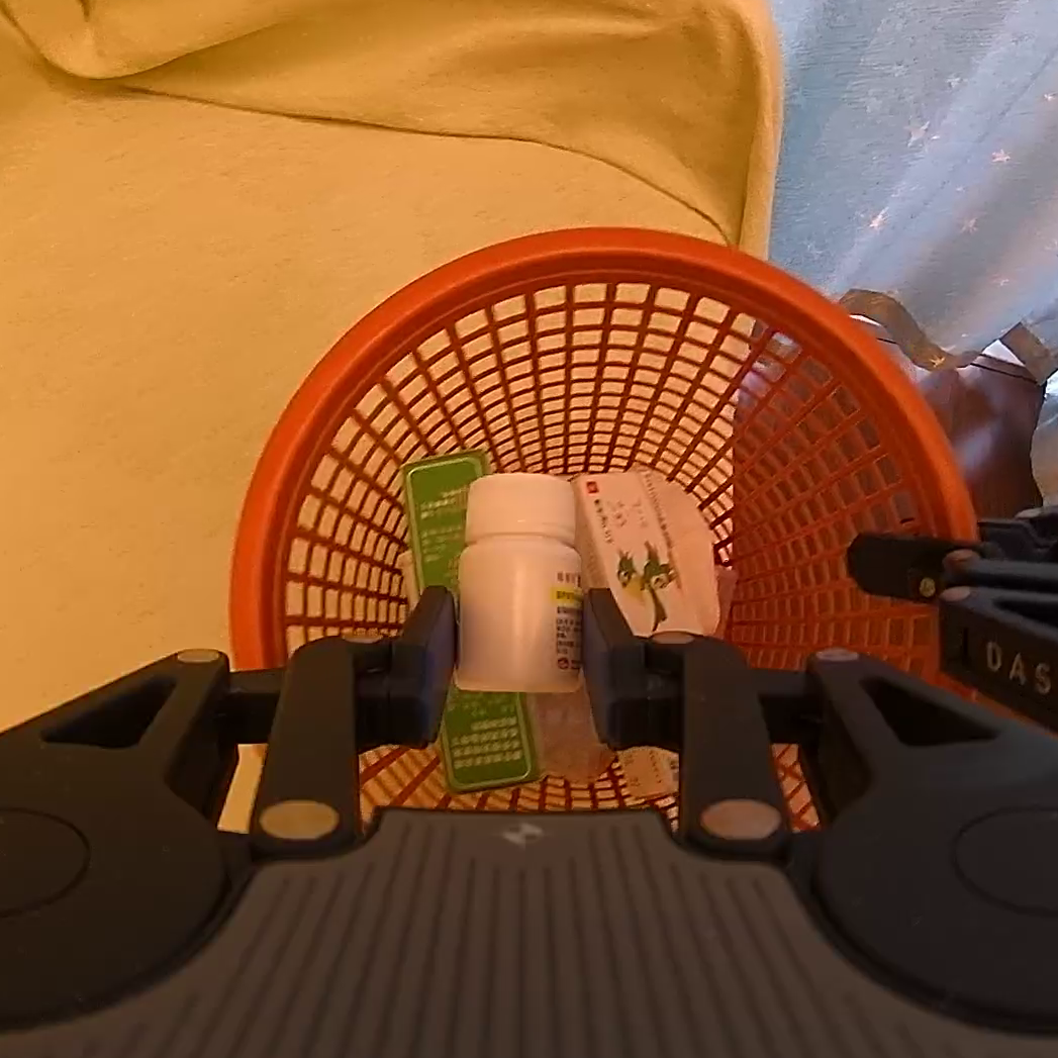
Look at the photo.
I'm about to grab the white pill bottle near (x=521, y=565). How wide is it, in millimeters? I'd put it at 25mm.
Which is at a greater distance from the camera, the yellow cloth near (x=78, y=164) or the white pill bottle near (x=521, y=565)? It's the yellow cloth.
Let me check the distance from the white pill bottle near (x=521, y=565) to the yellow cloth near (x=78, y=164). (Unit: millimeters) 499mm or so.
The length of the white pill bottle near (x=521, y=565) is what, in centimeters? It's 4.5cm long.
